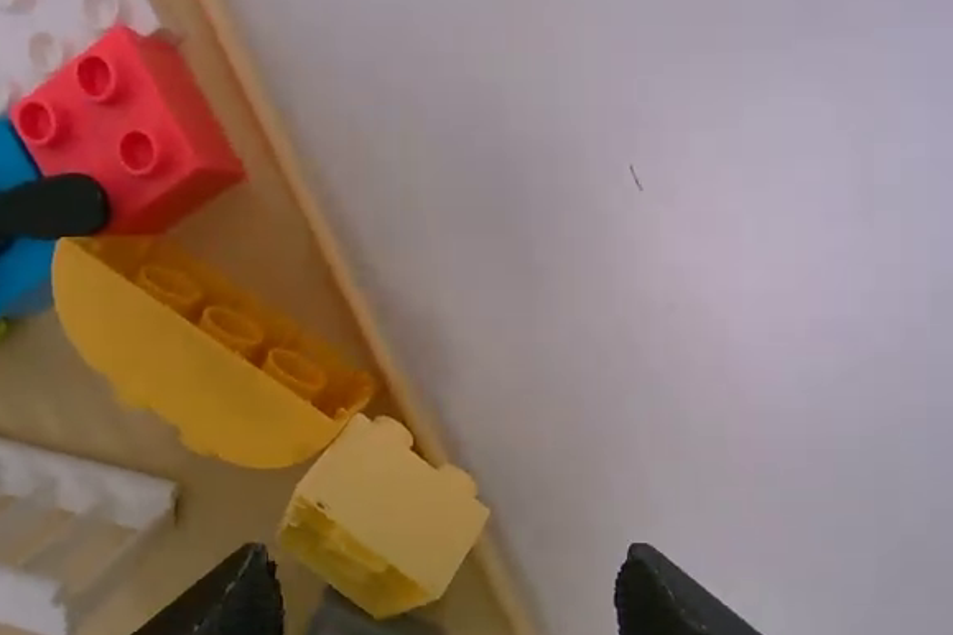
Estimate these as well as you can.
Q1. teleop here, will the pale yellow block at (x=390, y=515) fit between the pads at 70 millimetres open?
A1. Yes

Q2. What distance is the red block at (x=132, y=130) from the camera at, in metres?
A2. 0.123 metres or so.

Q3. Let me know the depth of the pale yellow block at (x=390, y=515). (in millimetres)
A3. 118 millimetres.

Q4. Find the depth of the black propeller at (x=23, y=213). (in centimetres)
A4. Its depth is about 12.7 centimetres.

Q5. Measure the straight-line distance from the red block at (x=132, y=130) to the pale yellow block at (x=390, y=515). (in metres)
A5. ~0.089 metres

